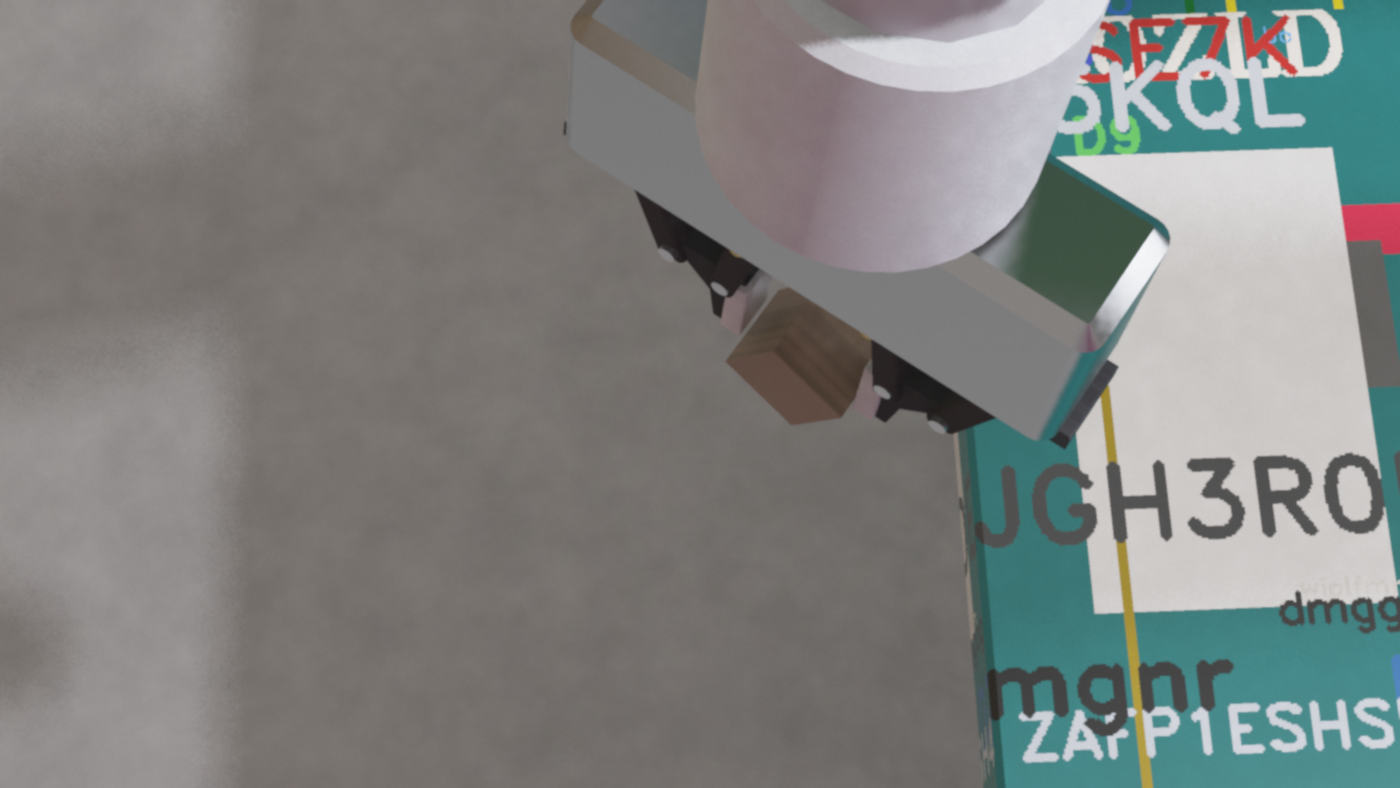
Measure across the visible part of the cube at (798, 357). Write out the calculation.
True size ≈ 3.1 cm
Edges: (753, 325), (853, 398)
Size in pixels = √((853 − 753)² + (398 − 325)²) = 124 px
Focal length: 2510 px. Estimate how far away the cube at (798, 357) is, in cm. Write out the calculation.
Depth = focal length × true size ÷ size in pixels = 2510 × 3.1 ÷ 124 = 62.8 cm
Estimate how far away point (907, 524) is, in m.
1.56
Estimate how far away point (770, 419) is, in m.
1.59
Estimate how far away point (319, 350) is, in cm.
160.1
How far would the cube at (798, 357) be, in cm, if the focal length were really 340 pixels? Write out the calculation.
Depth = focal length × true size ÷ size in pixels = 340 × 3.1 ÷ 124 = 8.5 cm
